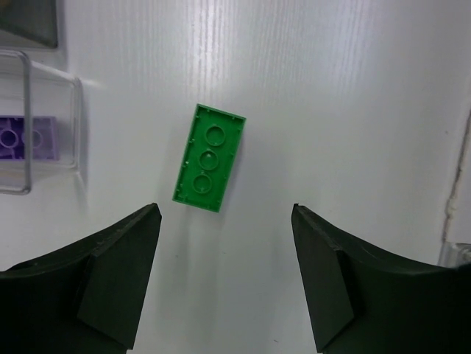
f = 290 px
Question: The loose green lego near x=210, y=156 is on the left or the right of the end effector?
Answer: left

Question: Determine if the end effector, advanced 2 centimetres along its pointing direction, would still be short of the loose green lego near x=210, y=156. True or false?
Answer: True.

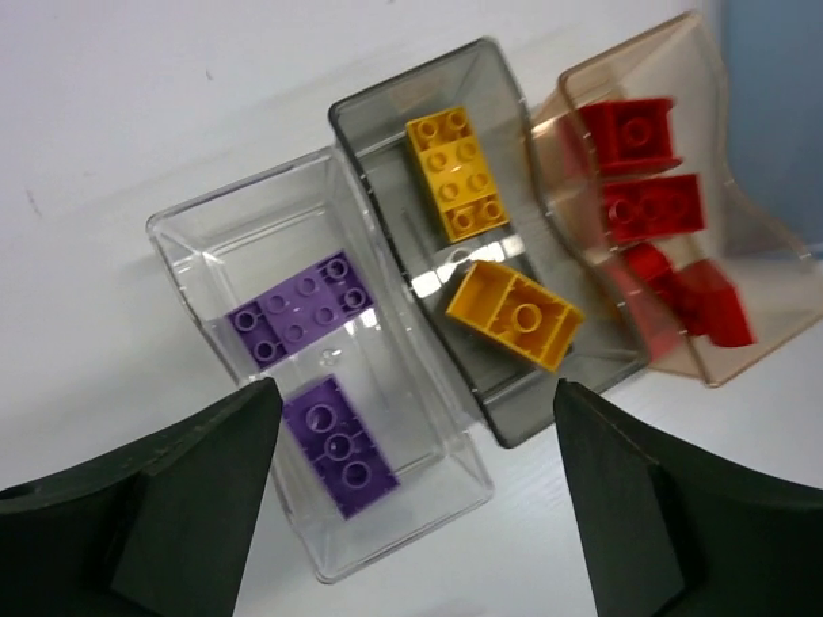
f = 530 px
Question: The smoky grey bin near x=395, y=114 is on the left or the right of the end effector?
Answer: left

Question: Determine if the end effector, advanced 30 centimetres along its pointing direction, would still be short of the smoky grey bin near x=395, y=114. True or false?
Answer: False.

